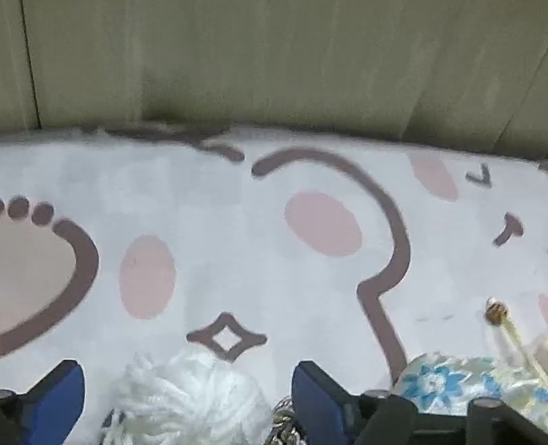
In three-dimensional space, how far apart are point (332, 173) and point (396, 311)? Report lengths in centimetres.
10.7 cm
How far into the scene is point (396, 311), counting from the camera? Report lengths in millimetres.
The depth is 276 mm.
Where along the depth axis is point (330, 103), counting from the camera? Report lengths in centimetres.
It's about 38.0 cm away.
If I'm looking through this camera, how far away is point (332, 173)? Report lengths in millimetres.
Close to 338 mm.
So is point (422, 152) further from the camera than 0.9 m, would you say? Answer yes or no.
No
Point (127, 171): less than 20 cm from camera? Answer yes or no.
No
